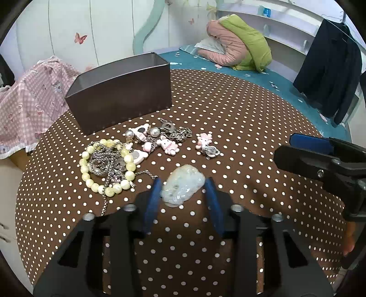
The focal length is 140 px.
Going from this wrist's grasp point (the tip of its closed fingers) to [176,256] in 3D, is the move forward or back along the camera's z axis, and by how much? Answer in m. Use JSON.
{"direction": "back", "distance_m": 0.043}

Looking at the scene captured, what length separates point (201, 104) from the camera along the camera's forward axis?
0.210 metres

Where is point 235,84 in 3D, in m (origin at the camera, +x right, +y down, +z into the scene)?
(0.112, -0.134, 0.264)

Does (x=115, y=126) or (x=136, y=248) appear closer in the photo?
(x=136, y=248)

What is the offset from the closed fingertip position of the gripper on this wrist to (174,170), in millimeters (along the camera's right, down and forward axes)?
(-8, -11, 8)

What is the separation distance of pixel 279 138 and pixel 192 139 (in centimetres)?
12.7

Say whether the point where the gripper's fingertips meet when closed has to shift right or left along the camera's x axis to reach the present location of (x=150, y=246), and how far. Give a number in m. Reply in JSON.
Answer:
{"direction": "left", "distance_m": 0.027}

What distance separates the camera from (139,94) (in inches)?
6.56

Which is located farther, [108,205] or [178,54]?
[178,54]

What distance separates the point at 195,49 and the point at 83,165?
5.143 ft

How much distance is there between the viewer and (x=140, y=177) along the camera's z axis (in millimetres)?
134

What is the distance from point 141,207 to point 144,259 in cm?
5.5

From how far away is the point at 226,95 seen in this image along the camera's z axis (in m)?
0.230

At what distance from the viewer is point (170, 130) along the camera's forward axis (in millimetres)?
167

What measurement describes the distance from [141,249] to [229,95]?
0.255 metres

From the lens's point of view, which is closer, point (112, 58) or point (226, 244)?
point (226, 244)

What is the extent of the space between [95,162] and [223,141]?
0.485 ft

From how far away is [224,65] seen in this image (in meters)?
1.088

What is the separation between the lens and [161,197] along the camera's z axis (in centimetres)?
12.0

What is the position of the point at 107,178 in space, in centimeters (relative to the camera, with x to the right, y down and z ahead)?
(-7.6, 3.2, 12.4)

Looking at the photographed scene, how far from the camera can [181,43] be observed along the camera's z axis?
1.342 m

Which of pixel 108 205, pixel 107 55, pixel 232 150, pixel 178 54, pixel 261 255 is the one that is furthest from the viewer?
pixel 178 54

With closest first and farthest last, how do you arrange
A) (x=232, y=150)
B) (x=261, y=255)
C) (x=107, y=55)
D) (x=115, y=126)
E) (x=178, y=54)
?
1. (x=261, y=255)
2. (x=232, y=150)
3. (x=115, y=126)
4. (x=107, y=55)
5. (x=178, y=54)

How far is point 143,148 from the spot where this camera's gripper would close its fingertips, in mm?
56

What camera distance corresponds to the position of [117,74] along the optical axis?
0.682 feet

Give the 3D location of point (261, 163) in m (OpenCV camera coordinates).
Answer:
(0.090, 0.019, 0.142)

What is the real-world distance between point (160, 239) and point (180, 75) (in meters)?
0.300
